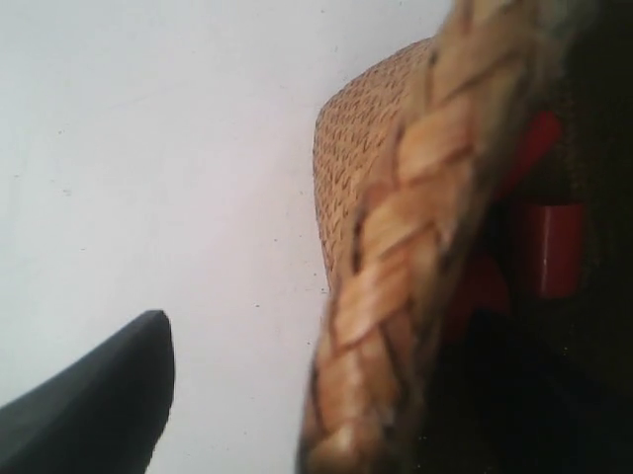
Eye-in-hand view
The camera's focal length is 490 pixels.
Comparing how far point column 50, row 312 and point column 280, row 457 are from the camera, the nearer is point column 50, row 312.
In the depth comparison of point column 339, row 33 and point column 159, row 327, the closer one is point column 159, row 327.
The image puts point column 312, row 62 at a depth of 279 millimetres.
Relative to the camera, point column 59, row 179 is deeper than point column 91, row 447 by 179 millimetres.
